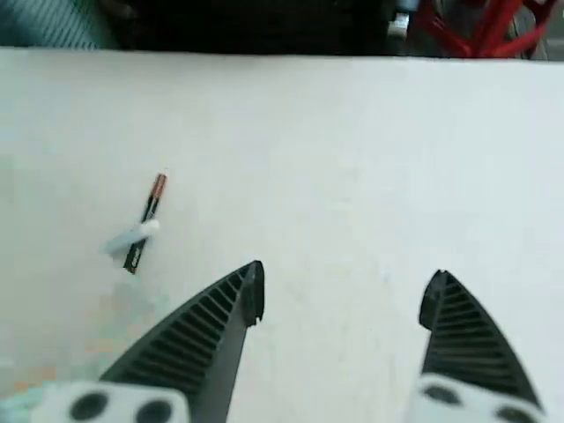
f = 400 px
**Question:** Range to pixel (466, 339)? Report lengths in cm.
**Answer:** 9.6 cm

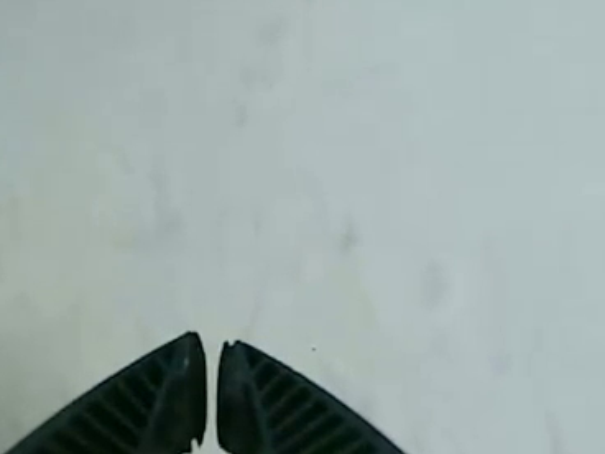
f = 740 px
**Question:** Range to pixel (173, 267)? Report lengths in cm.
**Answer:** 24.6 cm

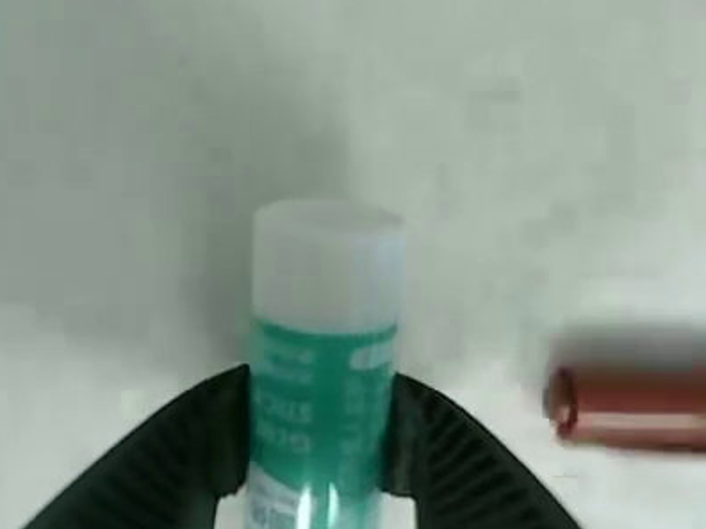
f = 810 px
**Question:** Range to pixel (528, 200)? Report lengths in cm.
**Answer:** 15.7 cm

